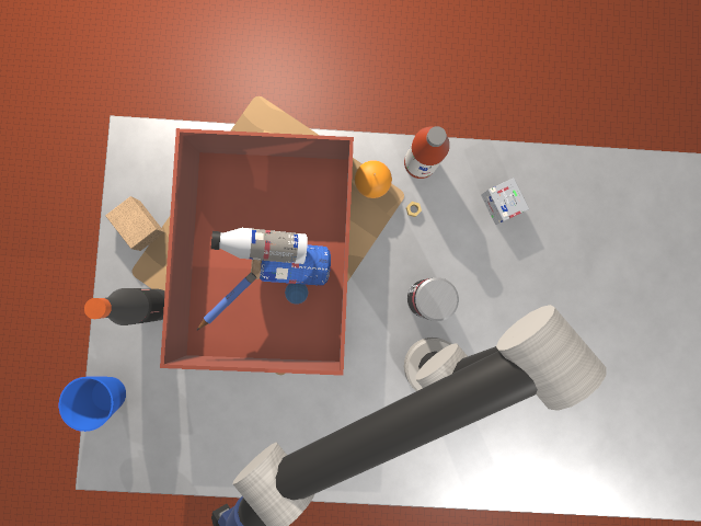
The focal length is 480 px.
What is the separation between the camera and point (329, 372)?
31.24 inches

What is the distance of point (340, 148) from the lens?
867 mm

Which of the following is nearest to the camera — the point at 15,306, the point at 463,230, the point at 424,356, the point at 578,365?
the point at 578,365

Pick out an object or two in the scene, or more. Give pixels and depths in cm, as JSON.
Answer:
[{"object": "bottle", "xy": [426, 151], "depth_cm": 81.0}, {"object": "jar", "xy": [296, 271], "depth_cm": 84.1}, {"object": "marker", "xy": [228, 299], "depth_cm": 81.9}]

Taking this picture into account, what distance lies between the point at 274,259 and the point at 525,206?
46.8 cm

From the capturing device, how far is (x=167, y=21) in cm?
161.0

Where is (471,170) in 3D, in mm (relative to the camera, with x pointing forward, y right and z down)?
(943, 237, -181)

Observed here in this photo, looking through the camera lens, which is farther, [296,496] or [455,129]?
[455,129]

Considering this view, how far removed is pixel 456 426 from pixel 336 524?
3.692 ft

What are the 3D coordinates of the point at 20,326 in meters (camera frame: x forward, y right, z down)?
(1.536, -1.051, 0.200)

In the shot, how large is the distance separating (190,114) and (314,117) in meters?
0.411

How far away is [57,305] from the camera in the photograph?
1.543 m

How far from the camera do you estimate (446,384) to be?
23.64 inches

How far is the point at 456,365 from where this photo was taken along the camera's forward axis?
695mm

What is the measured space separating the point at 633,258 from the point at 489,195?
1.038 feet

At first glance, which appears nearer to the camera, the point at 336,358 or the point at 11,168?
the point at 336,358

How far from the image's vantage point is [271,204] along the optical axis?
36.50 inches

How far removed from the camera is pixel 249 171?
930 mm
